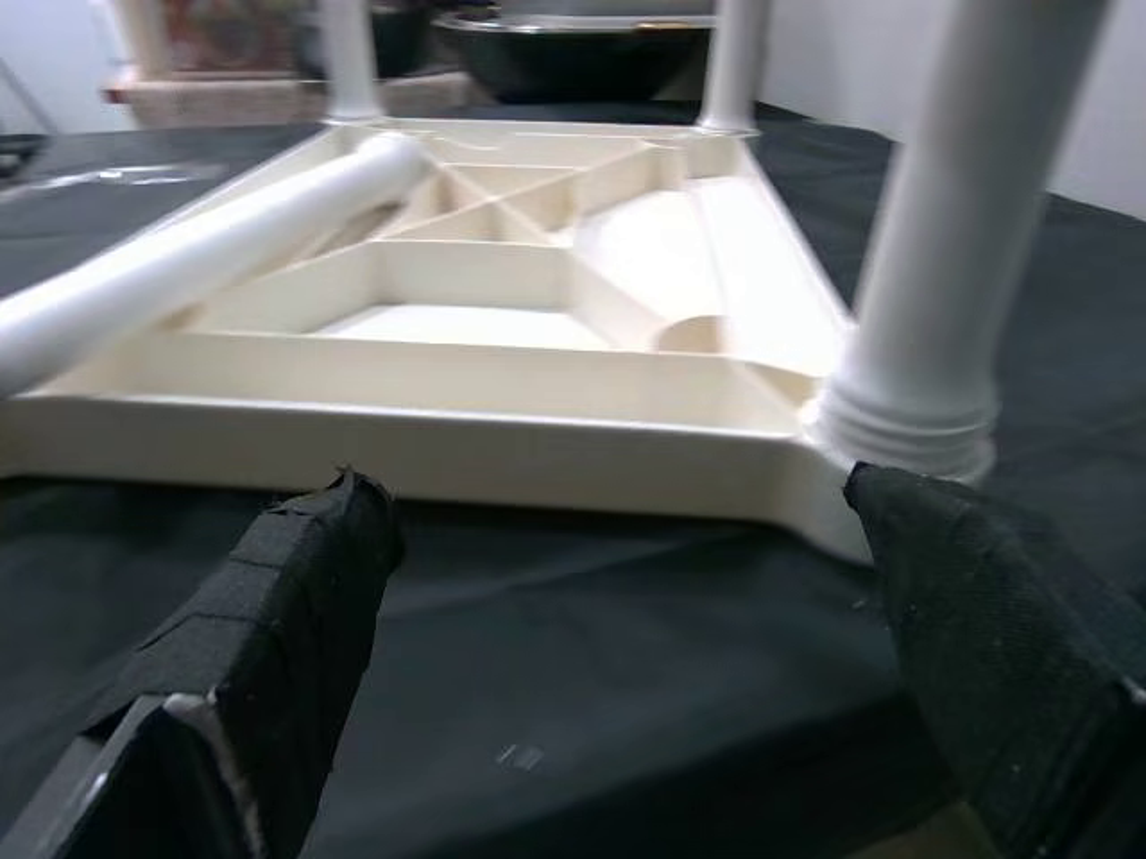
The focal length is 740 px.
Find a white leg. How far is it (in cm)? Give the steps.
Pixel: (738, 40)
Edge pixels: (707, 62), (759, 68)
Span in pixels = √((759 - 707)² + (68 - 62)²) = 52 px
Actual span ≈ 4.1 cm
Distance from the camera = focal length × actual span / span in pixels = 740 × 4.1 / 52 = 58.3 cm
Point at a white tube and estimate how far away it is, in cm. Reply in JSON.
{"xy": [54, 323], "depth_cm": 21.4}
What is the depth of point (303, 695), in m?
0.071
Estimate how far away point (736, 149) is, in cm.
53.9
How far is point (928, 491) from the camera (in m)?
0.088
